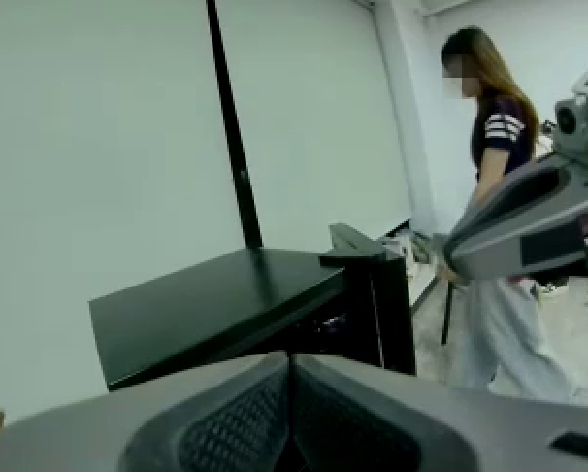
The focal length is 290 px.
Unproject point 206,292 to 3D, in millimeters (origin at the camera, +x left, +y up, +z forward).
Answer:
(137, -90, 450)

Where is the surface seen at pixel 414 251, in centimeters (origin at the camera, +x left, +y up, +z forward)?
(-90.0, -12.5, 211.5)

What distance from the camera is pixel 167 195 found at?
1.06 metres

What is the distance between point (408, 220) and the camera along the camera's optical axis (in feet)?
8.52

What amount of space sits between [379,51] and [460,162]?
1.49 metres

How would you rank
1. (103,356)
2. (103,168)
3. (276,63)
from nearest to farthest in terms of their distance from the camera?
1. (103,356)
2. (103,168)
3. (276,63)

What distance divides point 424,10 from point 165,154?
11.141ft

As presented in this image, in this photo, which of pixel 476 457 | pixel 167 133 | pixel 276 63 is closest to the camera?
pixel 476 457

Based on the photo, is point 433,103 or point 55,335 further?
point 433,103

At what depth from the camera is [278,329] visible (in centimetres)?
35.2

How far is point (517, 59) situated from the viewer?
7.466ft

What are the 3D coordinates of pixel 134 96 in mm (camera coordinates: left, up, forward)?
(603, 520, 947)

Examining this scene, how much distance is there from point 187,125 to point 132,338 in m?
1.01

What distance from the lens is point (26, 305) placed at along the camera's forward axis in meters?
0.71

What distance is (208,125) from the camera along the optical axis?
118.3 cm

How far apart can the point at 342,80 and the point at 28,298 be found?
2078 millimetres

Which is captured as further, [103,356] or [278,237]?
[278,237]

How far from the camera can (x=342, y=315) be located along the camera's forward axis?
479mm

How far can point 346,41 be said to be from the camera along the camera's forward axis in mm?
1926

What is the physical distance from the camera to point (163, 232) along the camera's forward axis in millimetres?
1059

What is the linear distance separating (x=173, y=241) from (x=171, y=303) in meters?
0.73

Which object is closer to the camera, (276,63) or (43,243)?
(43,243)

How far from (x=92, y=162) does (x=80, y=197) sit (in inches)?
5.00
